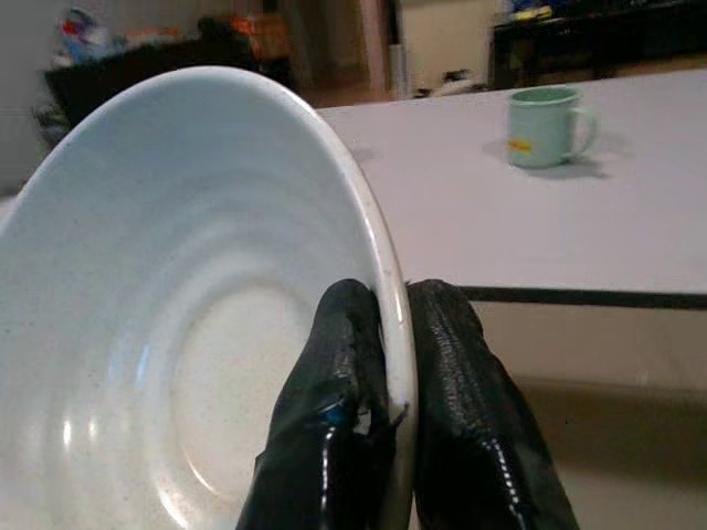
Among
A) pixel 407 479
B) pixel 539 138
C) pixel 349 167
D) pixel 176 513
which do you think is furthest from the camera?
pixel 539 138

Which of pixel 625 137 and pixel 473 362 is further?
pixel 625 137

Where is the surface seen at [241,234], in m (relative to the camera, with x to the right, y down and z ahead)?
(-0.035, -0.008, 0.138)

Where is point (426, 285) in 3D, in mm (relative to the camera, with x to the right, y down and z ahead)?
(13, 4, 79)

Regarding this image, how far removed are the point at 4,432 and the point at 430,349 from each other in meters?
0.15

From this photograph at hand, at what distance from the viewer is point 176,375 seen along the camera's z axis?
145mm

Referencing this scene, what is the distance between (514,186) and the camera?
485 mm

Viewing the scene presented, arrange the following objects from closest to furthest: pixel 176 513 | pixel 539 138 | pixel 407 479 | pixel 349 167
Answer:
pixel 407 479 < pixel 349 167 < pixel 176 513 < pixel 539 138

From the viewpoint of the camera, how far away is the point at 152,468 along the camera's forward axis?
13.8 centimetres

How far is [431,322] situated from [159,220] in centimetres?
11.1

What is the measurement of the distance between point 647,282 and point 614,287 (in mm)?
24

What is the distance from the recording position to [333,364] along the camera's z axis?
0.205 feet

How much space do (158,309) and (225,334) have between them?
0.03m

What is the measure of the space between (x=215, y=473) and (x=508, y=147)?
512 mm

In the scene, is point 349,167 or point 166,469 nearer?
point 349,167

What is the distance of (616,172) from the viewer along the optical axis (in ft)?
1.55

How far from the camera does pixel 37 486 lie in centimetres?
13.6

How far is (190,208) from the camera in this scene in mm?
143

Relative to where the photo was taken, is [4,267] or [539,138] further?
[539,138]

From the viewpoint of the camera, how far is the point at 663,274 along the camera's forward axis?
320mm

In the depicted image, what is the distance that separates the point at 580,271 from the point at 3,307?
1.145 feet

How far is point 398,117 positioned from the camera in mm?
830

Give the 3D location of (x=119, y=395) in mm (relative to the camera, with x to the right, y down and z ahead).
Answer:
(-78, 45, 148)
